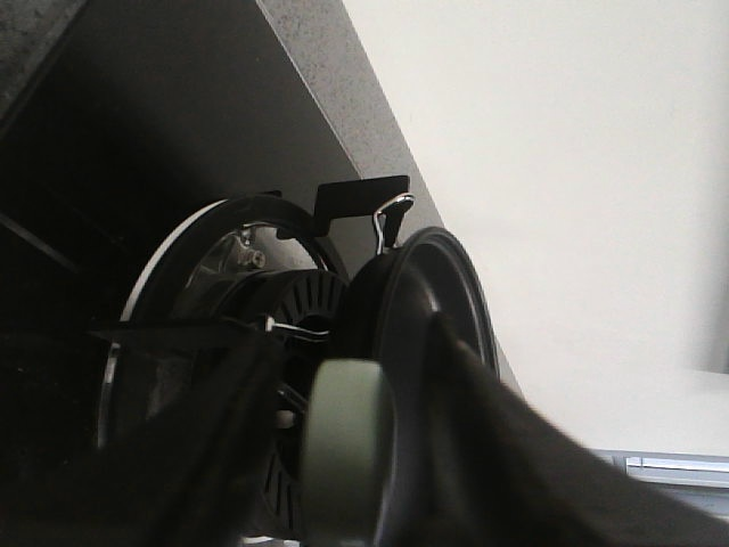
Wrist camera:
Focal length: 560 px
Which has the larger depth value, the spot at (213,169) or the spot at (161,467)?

spot at (213,169)

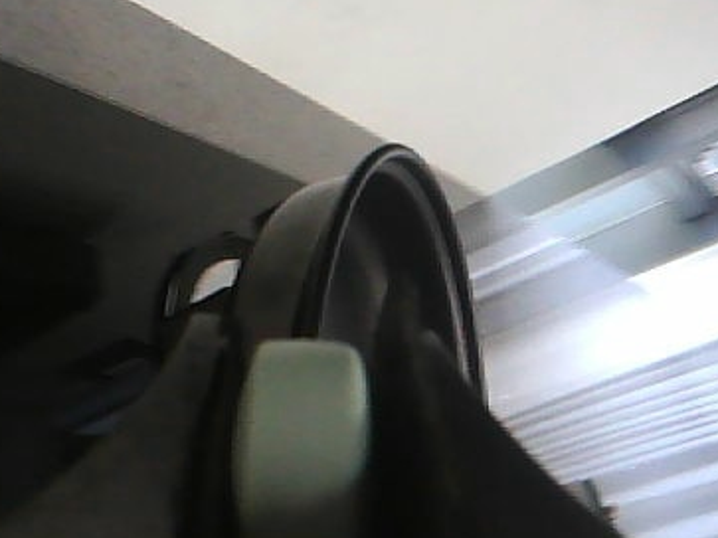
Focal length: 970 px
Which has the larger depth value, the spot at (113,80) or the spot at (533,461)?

spot at (113,80)

